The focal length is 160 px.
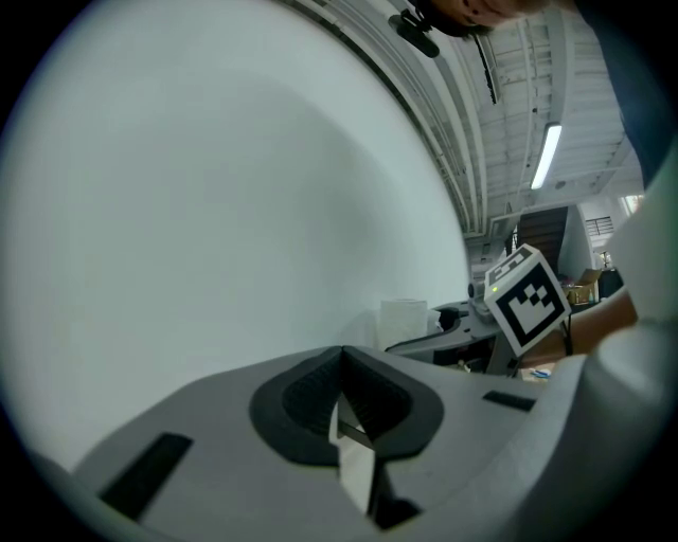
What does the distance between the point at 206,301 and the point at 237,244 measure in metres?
0.051

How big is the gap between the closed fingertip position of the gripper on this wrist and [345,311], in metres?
0.084

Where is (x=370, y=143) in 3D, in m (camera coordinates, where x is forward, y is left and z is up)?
(0.306, -0.069, 0.291)

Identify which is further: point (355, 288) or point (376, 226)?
point (376, 226)

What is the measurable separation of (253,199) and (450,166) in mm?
1981

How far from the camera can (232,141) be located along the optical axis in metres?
0.112

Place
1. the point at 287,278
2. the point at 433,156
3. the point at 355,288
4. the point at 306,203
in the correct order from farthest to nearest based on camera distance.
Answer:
1. the point at 433,156
2. the point at 355,288
3. the point at 306,203
4. the point at 287,278

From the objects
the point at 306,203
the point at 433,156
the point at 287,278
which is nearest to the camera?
the point at 287,278

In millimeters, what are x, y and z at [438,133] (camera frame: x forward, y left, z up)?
(952, -806, 1129)

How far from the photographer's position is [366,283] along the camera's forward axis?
229 millimetres

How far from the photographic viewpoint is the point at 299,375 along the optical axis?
0.067 metres

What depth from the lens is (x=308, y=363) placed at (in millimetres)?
80

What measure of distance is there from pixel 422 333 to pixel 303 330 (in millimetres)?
144

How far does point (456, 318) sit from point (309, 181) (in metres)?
0.262

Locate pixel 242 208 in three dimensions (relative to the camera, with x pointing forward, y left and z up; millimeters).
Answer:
(120, 84, 54)

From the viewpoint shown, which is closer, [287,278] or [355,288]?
[287,278]

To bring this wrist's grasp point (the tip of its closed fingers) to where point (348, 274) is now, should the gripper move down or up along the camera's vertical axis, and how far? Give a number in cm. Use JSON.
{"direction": "up", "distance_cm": 4.8}

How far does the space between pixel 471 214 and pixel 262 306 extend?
10.547 feet

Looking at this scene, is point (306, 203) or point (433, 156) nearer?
point (306, 203)

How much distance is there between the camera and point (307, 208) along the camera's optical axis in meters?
0.170

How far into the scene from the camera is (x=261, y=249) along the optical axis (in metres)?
0.130

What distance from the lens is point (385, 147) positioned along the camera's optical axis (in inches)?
14.38

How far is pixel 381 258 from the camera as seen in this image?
10.56 inches

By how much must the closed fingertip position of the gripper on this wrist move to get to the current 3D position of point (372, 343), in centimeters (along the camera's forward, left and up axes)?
(11.5, -4.0, -5.6)

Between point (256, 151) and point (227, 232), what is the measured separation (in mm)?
93

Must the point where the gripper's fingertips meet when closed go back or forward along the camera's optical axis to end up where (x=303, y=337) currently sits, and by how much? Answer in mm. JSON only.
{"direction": "forward", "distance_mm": 39}

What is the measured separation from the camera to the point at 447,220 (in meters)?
1.002
